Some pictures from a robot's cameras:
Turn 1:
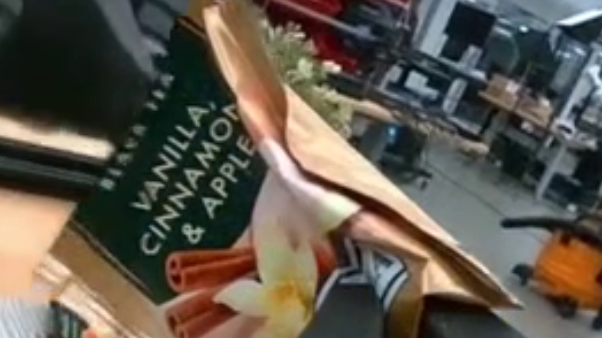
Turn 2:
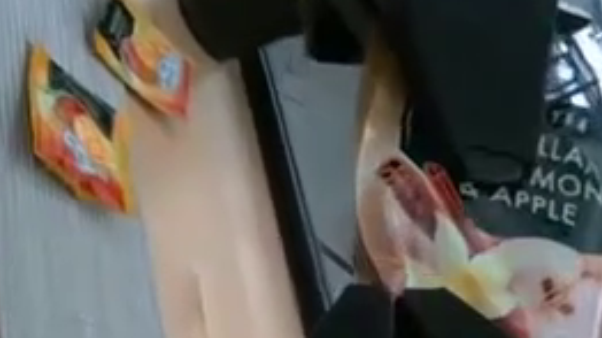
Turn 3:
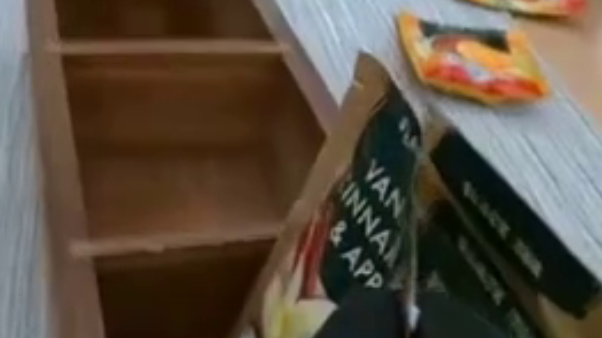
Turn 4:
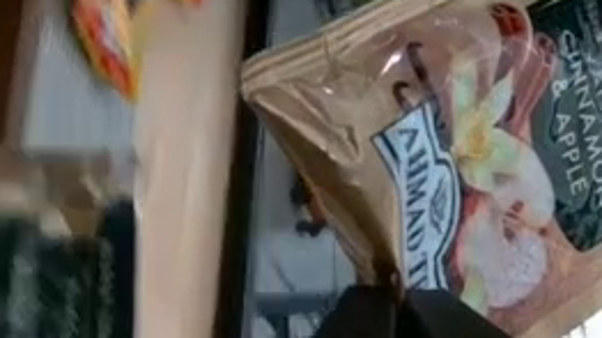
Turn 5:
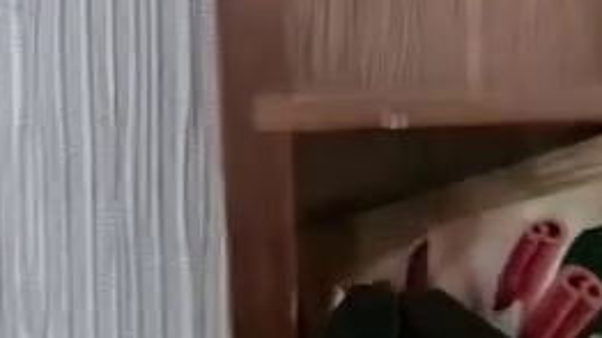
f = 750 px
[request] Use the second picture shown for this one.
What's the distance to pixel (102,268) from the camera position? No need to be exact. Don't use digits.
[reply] Thirty-two centimetres
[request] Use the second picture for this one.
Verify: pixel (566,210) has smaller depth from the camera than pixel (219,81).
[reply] Yes
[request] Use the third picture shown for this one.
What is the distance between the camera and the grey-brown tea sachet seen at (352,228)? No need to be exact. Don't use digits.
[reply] Thirteen centimetres
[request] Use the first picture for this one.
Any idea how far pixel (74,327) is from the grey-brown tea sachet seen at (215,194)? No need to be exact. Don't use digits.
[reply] Thirty-eight centimetres
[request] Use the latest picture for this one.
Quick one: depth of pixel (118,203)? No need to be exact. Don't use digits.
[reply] Thirteen centimetres
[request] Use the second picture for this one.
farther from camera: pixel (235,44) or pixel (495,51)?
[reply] Pixel (235,44)
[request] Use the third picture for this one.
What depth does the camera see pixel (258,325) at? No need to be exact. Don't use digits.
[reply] Fifteen centimetres
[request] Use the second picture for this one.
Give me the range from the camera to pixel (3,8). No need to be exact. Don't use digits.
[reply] Thirty-four centimetres
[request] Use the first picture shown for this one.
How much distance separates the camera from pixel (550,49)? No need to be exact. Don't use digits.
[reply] Five hundred one centimetres
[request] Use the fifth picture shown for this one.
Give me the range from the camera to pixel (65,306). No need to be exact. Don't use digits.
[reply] Thirteen centimetres
